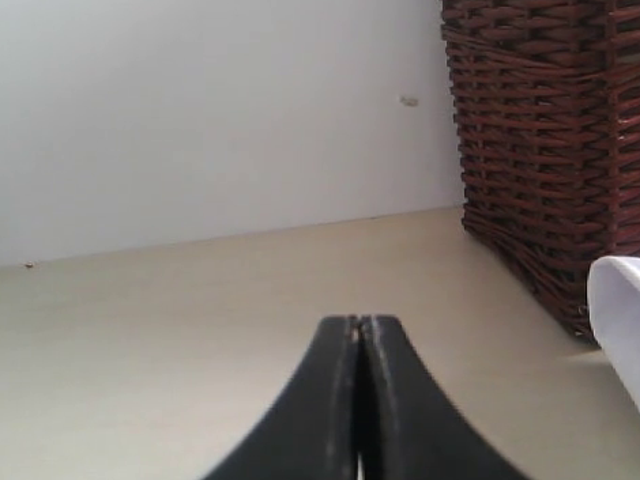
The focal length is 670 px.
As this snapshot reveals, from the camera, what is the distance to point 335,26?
24.76 inches

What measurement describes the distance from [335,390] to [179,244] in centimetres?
64.7

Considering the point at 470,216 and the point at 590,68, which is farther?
the point at 470,216

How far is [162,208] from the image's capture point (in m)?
0.702

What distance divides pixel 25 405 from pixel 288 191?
313 mm

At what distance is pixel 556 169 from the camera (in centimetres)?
44.7

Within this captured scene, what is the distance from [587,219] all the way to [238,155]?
1.192 ft

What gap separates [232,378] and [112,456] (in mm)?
92

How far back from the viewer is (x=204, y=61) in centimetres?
63.8

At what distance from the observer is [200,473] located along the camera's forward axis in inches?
16.44

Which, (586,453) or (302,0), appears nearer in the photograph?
(586,453)

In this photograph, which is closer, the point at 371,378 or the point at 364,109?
the point at 371,378

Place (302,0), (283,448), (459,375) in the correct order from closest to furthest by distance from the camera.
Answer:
(283,448), (459,375), (302,0)

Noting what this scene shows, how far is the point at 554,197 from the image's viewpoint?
45.8 centimetres

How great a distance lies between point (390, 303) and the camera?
1.819 ft

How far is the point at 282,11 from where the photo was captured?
621 millimetres

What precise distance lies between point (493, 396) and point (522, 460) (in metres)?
0.056

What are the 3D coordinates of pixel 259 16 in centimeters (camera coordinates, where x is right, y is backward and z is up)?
(-5.7, -62.2, 21.0)

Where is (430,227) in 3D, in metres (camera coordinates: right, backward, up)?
(0.112, -0.669, 0.012)

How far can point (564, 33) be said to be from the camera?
38.7 centimetres

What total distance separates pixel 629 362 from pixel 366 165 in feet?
1.259

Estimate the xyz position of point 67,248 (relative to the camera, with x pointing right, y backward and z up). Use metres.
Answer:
(-0.260, -0.716, -0.007)

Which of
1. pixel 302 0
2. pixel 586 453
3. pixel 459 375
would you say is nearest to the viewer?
pixel 586 453
